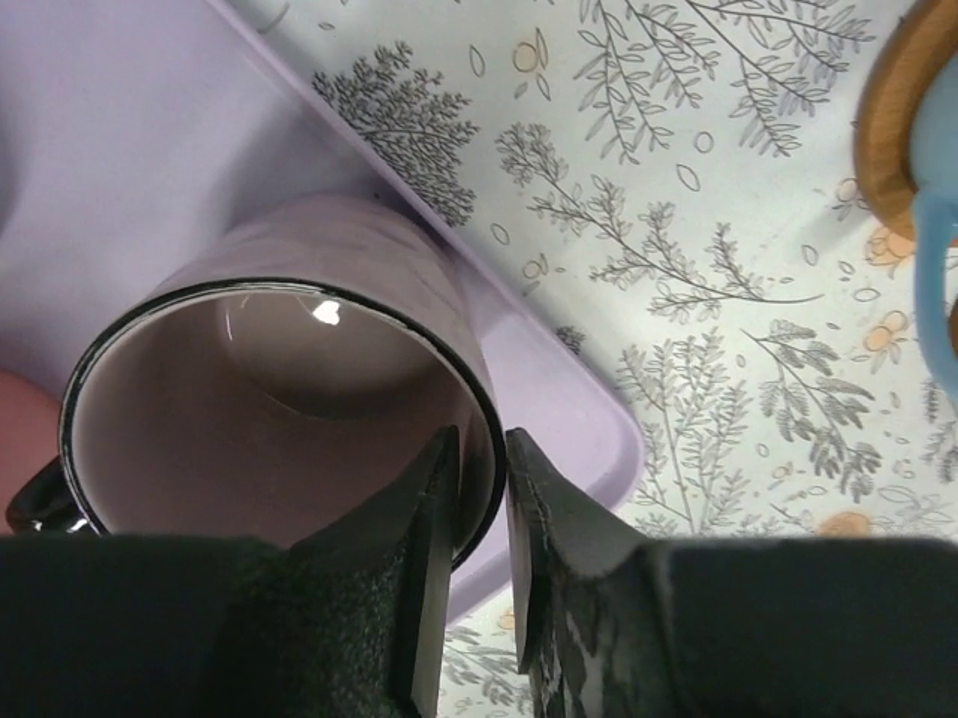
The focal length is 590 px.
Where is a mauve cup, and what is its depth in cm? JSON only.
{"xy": [274, 385], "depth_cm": 19.2}
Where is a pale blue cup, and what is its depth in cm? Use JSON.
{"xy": [933, 148], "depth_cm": 17.1}
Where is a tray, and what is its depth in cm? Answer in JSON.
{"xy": [154, 127], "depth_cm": 16.6}
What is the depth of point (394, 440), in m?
0.189
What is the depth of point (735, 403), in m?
0.232
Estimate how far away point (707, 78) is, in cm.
17.5
